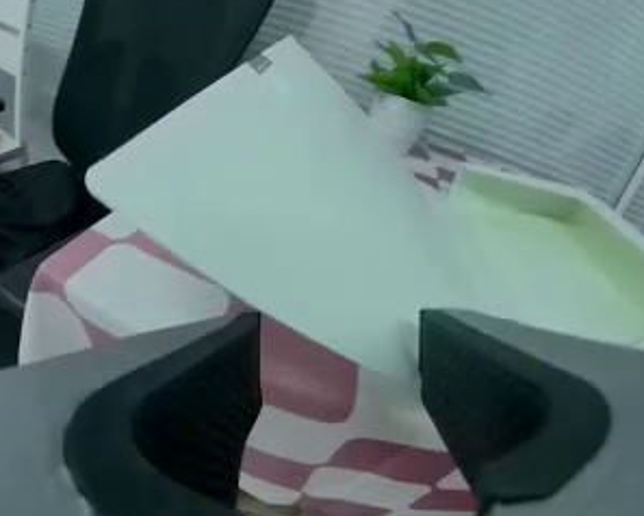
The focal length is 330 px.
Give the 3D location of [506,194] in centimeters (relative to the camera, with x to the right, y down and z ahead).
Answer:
(25.7, -7.8, 41.1)

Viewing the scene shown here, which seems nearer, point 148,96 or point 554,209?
point 554,209

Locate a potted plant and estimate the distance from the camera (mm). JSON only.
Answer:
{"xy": [410, 74], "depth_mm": 407}

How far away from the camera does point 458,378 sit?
0.083 metres

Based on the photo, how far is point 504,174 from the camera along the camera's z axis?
0.403 metres

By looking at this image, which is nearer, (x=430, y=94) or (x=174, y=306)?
(x=174, y=306)

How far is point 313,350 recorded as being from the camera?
203 millimetres

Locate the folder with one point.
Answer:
[304,196]

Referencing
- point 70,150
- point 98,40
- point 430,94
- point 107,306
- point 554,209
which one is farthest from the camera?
point 70,150

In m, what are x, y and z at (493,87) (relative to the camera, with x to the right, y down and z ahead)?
(0.374, -0.350, 0.580)

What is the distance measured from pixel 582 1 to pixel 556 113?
263mm

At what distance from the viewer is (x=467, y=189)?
417mm

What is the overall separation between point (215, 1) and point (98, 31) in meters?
0.314

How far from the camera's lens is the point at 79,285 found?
18.4cm

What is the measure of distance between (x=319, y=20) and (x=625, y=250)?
0.681 m

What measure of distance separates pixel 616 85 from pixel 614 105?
4.7 cm

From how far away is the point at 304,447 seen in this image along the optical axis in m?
0.225

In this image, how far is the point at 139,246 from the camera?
221 millimetres

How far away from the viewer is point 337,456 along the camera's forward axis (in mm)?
228
